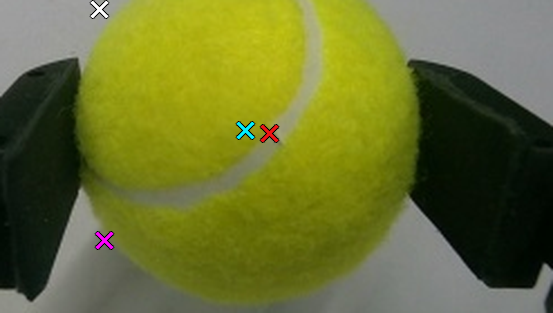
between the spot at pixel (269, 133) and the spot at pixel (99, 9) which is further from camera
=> The spot at pixel (99, 9)
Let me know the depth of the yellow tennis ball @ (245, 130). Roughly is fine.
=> About 6 cm
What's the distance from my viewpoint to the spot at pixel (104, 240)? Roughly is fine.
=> About 14 cm
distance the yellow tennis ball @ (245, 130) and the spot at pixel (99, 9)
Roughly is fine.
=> About 14 cm
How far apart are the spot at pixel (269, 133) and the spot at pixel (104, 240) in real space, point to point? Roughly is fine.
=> About 10 cm
